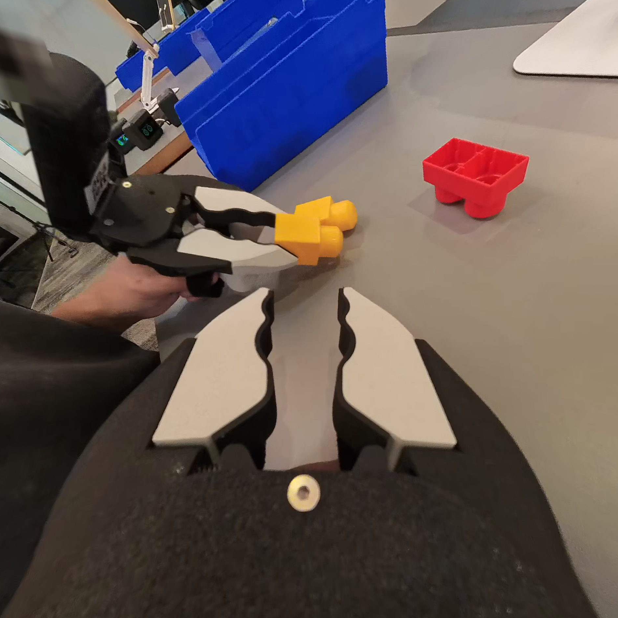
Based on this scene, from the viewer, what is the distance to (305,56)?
1.030 ft

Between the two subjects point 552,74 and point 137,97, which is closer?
point 552,74

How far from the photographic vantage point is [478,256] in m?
0.20

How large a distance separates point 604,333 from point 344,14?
40.4cm

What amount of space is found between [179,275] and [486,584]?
0.21m

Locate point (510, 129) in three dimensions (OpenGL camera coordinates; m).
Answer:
(0.186, 0.166, -0.247)

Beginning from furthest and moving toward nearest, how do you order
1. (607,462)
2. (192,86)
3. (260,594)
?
(192,86) > (607,462) > (260,594)

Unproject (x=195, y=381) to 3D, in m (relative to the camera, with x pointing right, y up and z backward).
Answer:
(-0.033, -0.021, -0.076)

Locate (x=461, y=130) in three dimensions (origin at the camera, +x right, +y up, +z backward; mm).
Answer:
(156, 184, -275)

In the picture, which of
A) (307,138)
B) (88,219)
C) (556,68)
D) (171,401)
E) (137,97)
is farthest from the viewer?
(137,97)

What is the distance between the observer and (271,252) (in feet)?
0.69

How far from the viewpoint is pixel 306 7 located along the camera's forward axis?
0.44m

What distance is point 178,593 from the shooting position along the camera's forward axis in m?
0.04

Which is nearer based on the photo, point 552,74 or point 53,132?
point 53,132

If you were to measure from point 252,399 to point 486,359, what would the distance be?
0.15m

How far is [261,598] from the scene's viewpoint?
0.123 ft

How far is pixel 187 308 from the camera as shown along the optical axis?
1.033 feet

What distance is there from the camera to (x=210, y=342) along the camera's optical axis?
90 mm

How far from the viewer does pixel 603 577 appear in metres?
0.11

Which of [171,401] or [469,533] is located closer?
[469,533]

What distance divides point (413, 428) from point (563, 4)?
0.53 m

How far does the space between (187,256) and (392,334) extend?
0.16 meters

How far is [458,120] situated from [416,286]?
0.701ft
